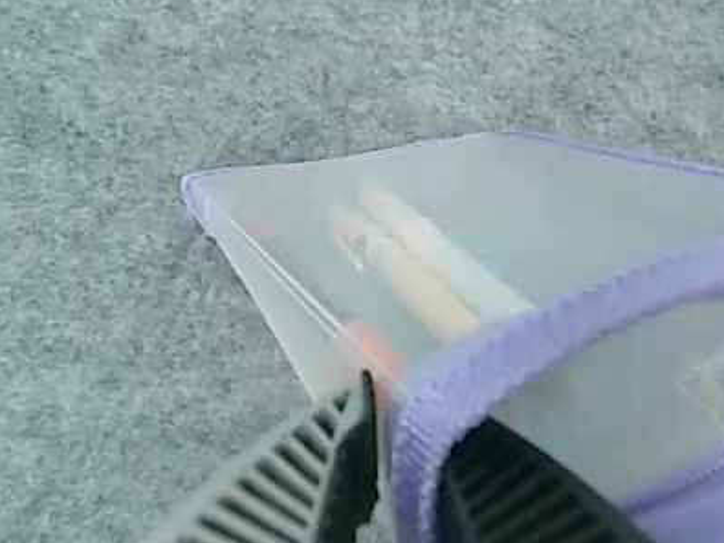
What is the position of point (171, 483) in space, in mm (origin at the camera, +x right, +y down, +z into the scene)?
(-59, 66, 269)

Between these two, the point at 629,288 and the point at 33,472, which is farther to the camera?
the point at 33,472

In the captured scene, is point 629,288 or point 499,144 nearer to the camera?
point 629,288

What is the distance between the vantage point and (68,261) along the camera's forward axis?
0.284 metres

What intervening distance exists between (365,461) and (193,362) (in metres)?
0.168

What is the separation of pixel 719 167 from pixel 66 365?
264mm

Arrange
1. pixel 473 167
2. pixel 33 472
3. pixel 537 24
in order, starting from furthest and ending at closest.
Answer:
pixel 537 24, pixel 473 167, pixel 33 472

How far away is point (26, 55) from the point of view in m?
0.303

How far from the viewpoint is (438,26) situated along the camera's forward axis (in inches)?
13.28

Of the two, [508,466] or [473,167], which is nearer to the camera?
[508,466]

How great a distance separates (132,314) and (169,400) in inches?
1.23

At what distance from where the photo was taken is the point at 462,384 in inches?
4.67

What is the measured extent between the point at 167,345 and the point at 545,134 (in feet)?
0.548

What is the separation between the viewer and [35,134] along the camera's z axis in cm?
29.5

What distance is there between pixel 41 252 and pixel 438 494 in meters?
0.207

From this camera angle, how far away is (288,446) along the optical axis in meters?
0.116

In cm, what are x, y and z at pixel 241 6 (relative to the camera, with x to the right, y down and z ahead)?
(-4.6, -10.2, 32.4)

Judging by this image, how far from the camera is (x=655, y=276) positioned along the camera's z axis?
5.07 inches

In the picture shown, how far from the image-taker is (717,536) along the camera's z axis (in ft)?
0.484

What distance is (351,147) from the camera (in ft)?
1.032

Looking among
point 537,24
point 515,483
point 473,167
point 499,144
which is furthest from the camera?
point 537,24

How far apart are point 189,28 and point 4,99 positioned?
69 millimetres

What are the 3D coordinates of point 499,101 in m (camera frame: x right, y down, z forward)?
(0.056, -0.069, 0.332)
